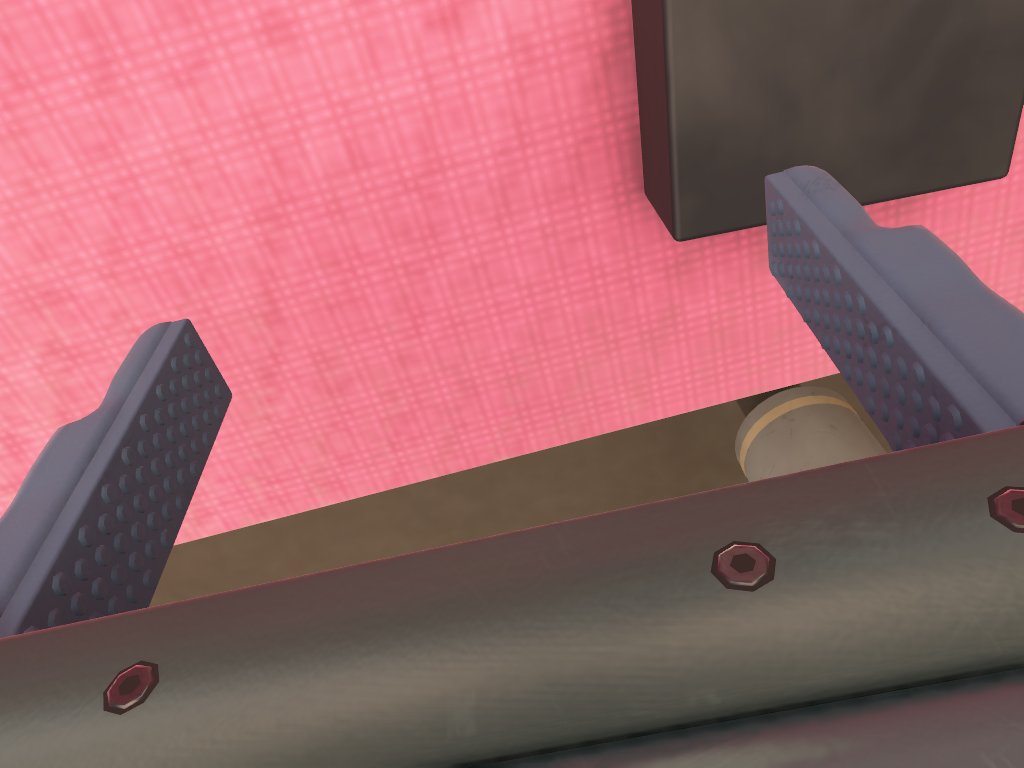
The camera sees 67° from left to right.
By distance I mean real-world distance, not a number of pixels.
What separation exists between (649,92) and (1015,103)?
0.295 ft

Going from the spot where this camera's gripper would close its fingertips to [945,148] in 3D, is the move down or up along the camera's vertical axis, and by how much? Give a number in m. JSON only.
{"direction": "up", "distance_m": 0.042}

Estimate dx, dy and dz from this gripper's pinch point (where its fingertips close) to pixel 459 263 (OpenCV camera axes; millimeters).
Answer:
(-10, -20, 90)

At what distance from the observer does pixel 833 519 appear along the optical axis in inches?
2.39

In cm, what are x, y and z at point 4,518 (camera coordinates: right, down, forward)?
(-7.2, 1.9, 11.1)

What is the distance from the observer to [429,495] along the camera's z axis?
1325 mm

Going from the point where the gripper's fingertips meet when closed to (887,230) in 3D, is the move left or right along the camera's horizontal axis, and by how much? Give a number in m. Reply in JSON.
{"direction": "right", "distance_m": 0.062}

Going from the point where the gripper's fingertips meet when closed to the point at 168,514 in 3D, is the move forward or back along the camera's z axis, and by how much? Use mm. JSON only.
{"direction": "back", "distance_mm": 24}

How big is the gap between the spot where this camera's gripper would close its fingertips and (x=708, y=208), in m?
0.081

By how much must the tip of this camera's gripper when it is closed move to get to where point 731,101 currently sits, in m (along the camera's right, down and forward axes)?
(0.059, -0.050, 0.034)

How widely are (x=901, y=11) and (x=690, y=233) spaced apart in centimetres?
6.8

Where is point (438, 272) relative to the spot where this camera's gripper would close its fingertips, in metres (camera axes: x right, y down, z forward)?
(-0.017, -0.017, 0.091)

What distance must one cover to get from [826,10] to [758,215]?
49 mm

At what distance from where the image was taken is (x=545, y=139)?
0.728 ft

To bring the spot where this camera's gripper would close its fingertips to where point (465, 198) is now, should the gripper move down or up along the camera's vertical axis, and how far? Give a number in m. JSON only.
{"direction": "up", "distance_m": 0.037}

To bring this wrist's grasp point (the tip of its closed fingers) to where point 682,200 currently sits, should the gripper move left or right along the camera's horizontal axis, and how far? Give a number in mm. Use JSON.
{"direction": "right", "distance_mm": 50}

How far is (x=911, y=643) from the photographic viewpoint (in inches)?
2.02

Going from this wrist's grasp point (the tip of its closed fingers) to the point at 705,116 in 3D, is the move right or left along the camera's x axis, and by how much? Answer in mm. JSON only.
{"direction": "right", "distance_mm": 53}

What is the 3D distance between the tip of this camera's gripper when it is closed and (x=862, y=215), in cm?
6.9

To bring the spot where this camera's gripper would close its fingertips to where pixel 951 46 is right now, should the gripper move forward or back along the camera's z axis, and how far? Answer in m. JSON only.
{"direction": "forward", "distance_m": 0.032}
